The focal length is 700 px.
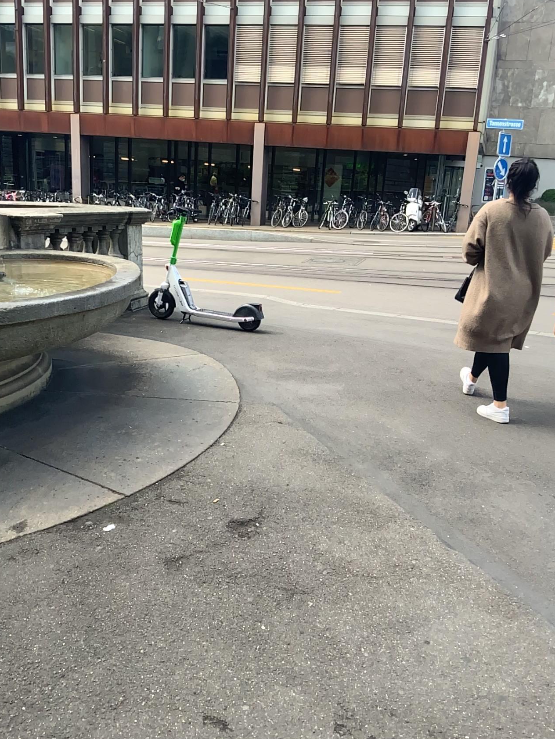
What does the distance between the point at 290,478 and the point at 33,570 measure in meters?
1.37

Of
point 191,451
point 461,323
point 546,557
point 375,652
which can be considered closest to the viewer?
point 375,652

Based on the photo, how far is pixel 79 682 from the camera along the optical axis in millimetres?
2054

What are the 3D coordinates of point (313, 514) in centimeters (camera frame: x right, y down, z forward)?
(16, 66, 318)

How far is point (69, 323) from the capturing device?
3813 mm

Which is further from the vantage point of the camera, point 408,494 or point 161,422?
point 161,422

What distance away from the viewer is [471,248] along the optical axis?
14.7 ft

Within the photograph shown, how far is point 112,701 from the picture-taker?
198 cm

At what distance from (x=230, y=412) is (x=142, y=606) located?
2037 millimetres

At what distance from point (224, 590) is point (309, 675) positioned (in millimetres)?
530

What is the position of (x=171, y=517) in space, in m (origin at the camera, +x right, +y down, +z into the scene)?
(-0.46, 0.65, 3.07)

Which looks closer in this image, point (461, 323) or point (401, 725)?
point (401, 725)

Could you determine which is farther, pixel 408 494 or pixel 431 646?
pixel 408 494

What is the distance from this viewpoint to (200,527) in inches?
118

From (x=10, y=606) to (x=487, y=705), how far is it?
1.56 meters

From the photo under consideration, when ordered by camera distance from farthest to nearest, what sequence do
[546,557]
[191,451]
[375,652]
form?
[191,451], [546,557], [375,652]

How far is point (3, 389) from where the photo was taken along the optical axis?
13.6 feet

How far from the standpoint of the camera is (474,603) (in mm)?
2560

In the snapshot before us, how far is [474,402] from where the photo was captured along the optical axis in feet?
15.8

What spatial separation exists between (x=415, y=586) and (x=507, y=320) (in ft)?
7.57

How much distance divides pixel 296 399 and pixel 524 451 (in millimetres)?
1480

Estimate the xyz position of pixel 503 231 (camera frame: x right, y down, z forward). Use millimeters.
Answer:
(1402, -854, 4336)

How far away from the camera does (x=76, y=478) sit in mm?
3361
